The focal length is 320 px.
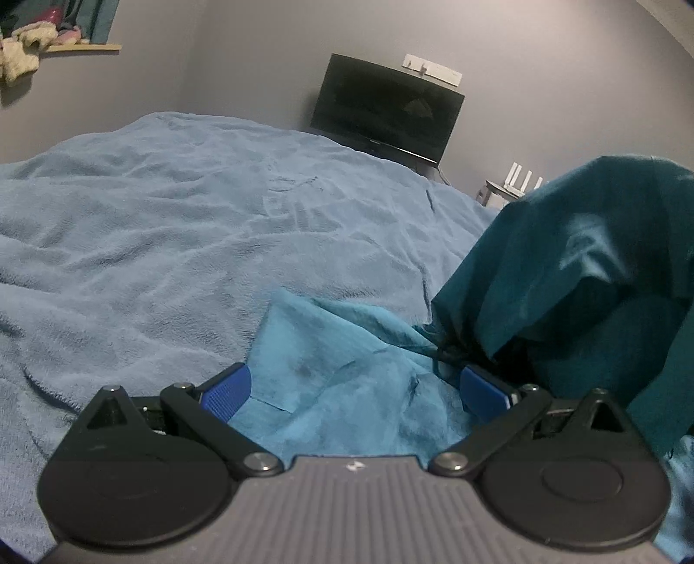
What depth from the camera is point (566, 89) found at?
1437 millimetres

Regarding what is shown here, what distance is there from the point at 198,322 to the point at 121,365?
0.084m

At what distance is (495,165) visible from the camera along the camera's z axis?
179.7 cm

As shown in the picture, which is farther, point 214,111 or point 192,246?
point 214,111

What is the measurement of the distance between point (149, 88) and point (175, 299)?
2205 millimetres

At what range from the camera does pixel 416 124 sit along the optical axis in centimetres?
163.4

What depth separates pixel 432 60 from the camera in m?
1.560

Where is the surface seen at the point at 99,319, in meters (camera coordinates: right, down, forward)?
(-0.234, 0.028, 0.227)

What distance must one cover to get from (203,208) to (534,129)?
6.663 ft

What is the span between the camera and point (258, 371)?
0.240 meters

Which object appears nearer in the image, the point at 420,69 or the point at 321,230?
the point at 321,230

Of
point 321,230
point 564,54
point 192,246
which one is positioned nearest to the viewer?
point 192,246

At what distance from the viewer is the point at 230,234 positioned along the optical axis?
39.8cm

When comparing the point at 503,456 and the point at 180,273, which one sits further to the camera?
the point at 180,273

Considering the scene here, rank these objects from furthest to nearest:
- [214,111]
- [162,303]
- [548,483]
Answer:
[214,111] → [162,303] → [548,483]

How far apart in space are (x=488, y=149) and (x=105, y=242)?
2.026 meters

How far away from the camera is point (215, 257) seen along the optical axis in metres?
0.346

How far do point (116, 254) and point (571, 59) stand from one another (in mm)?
2446

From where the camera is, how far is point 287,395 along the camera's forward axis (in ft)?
0.764

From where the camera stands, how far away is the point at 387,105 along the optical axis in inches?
62.69

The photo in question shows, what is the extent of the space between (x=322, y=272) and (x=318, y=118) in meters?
1.618

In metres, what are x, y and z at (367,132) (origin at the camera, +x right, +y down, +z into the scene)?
(0.079, -0.898, 1.704)

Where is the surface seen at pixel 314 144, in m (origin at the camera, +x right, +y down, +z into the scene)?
(-0.120, -0.436, 0.904)
